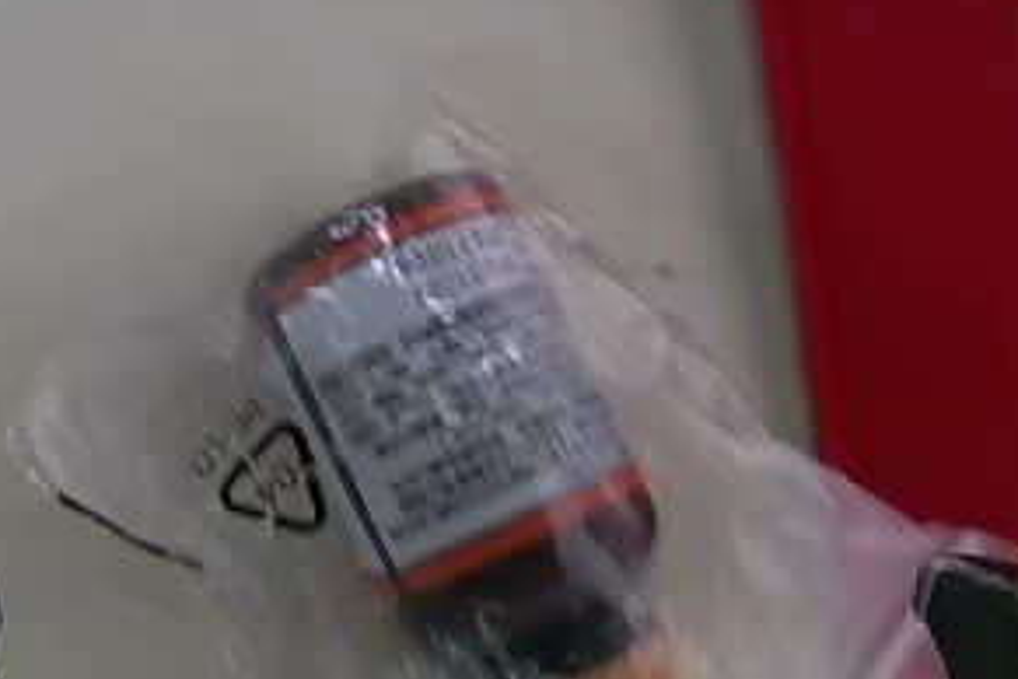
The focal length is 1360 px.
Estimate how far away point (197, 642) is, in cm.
13.7
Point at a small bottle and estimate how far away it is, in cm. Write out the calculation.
Position in the image: (491, 484)
Opposite edges: (364, 573), (630, 456)
Apparent size = sqrt((630 - 364)^2 + (573 - 456)^2) = 291 px
True size: about 2.8 cm
Depth = focal length * true size / apparent size = 1360 * 2.8 / 291 = 13.1 cm
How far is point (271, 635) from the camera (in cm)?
13.8
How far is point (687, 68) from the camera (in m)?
0.158
